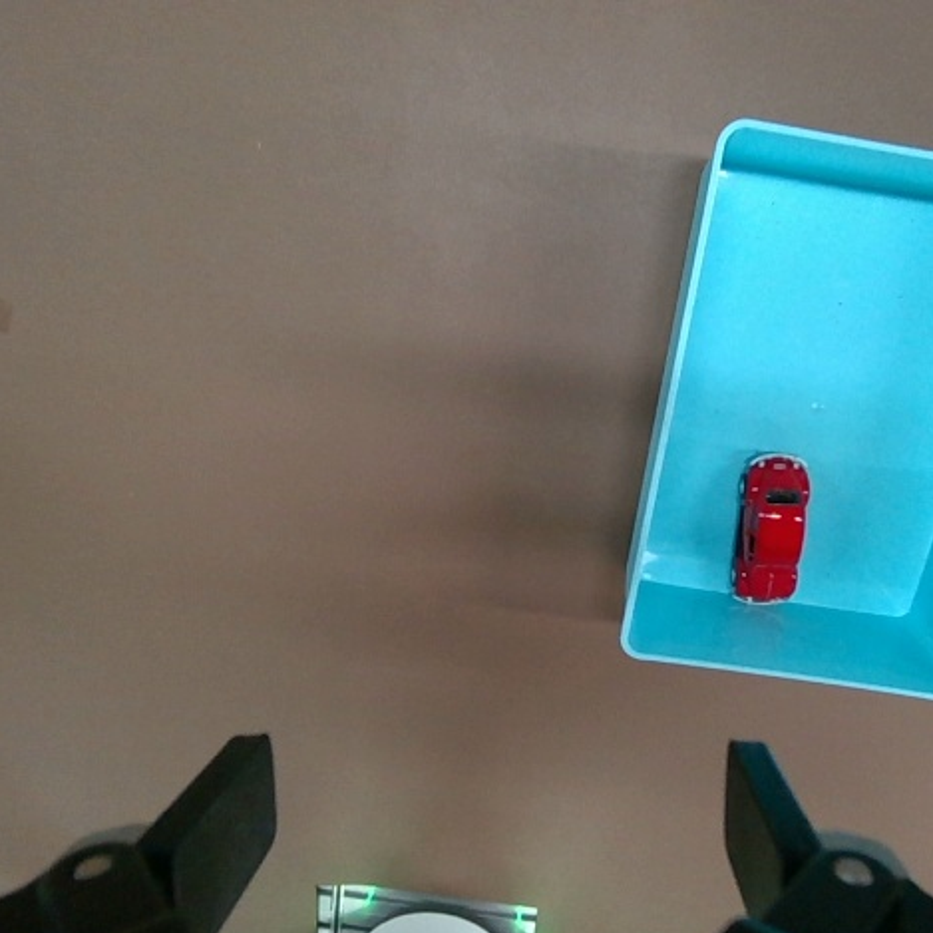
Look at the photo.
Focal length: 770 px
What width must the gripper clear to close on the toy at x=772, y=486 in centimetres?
4.5
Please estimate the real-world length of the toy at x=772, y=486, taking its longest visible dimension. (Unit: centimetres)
10.8
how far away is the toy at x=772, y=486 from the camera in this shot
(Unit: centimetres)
53.6
